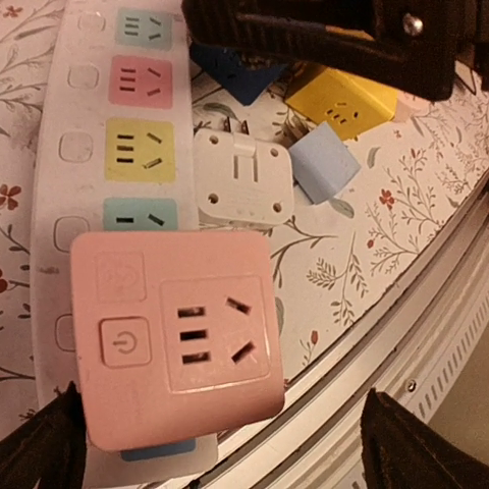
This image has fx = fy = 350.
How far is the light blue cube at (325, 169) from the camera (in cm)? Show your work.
Real span: about 4.1 cm
Endpoints: (301, 138), (341, 190)
Span in pixels = sqrt((341 - 301)^2 + (190 - 138)^2) = 66 px
Depth = focal length * real span / span in pixels = 350 * 4.1 / 66 = 21.7 cm
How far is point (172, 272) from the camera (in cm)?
9.1
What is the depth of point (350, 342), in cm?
21.9
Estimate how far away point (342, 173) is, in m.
0.213
